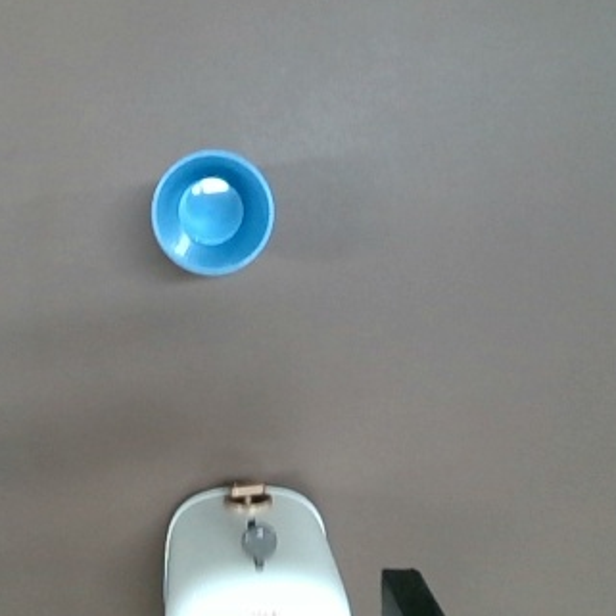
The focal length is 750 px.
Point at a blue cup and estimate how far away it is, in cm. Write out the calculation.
Pixel: (213, 204)
Endpoints: (213, 150), (213, 275)
Apparent span = 275 - 150 = 125 px
Actual span ≈ 9.0 cm
Depth = focal length · actual span / apparent span = 750 · 9.0 / 125 = 54.0 cm
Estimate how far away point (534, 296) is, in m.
0.61
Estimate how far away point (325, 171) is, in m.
0.60
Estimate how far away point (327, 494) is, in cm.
64.1
